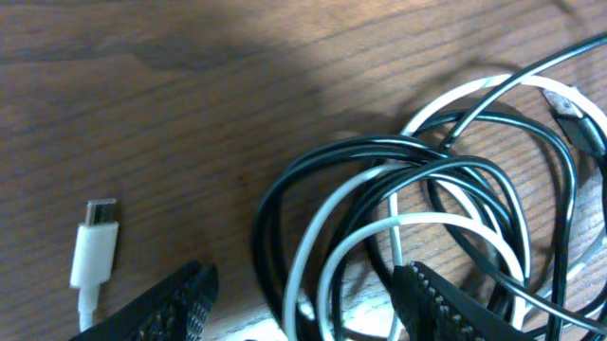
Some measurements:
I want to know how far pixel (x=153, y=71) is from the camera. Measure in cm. Roughly 9.2 centimetres from the viewpoint.
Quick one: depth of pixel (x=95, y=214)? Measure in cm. About 8.9 centimetres.
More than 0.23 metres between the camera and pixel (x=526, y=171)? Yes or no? No.
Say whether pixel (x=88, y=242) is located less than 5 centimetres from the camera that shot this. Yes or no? No.
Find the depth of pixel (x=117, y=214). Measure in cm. 9.2 centimetres.
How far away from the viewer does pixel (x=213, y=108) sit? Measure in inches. The camera is 3.8 inches from pixel (x=213, y=108).
